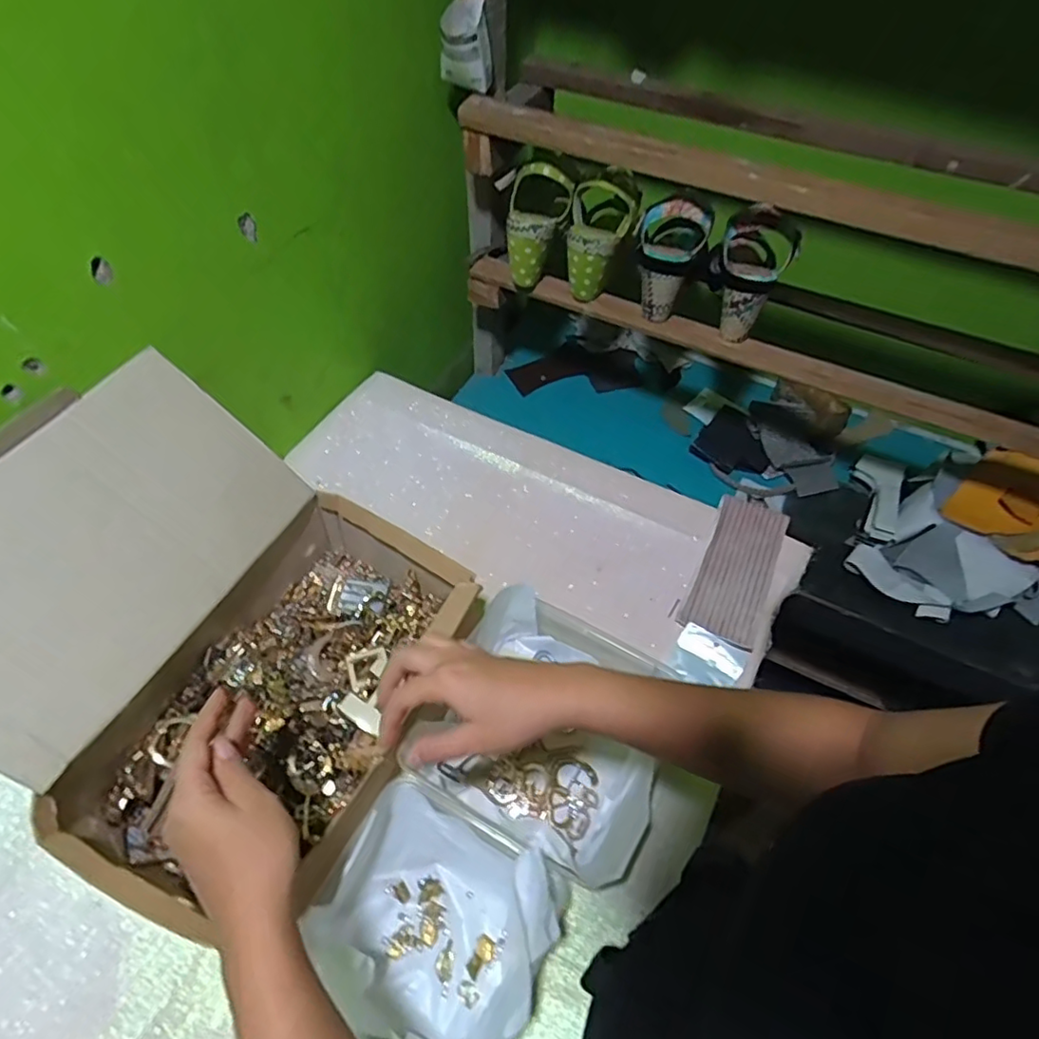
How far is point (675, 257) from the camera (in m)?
0.696
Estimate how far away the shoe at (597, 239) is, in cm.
75.7
